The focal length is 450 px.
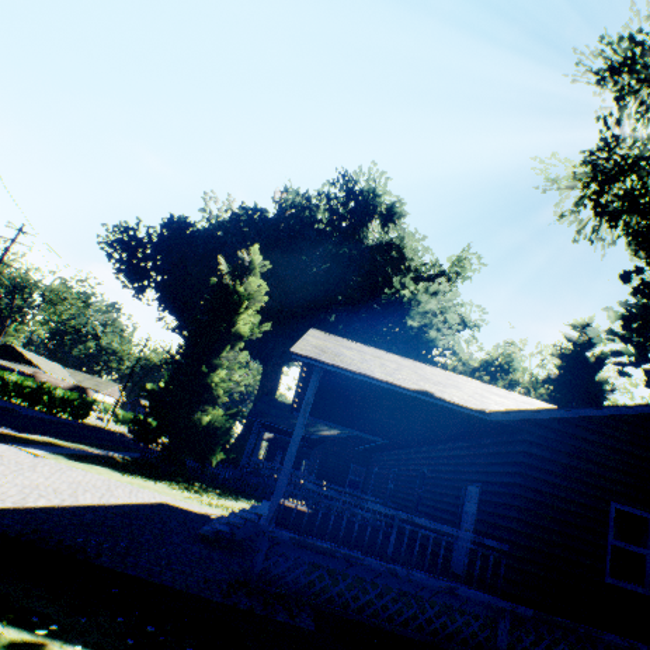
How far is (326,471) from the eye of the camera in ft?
100

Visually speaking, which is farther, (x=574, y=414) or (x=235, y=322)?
(x=235, y=322)

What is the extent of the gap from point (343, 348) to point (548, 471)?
5.89 m

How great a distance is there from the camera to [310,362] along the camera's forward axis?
9.69 m

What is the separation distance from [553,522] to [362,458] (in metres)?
22.1

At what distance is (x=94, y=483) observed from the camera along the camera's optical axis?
15.2 m

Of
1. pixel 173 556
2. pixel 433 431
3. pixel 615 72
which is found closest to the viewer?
pixel 173 556

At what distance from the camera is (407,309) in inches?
1832

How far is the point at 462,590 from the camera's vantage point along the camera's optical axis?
898 centimetres

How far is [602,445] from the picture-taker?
33.2 ft

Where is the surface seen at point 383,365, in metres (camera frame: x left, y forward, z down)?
(-1.59, 11.92, 1.06)

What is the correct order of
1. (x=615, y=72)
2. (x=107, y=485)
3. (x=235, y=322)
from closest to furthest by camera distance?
(x=107, y=485) < (x=615, y=72) < (x=235, y=322)

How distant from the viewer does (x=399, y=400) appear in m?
11.2

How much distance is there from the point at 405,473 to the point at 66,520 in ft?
44.3

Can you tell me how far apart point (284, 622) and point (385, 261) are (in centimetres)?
4948

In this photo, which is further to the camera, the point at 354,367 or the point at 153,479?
the point at 153,479

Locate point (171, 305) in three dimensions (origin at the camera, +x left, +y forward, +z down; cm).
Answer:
(1587, 4772, -215)

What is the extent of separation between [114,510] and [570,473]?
36.6 feet

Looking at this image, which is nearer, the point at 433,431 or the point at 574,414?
the point at 574,414

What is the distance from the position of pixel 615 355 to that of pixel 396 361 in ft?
28.6

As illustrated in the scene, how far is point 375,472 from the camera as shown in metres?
27.0

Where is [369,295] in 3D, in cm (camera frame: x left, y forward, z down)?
(-546, 5337, -361)

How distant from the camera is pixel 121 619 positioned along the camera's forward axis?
582 centimetres
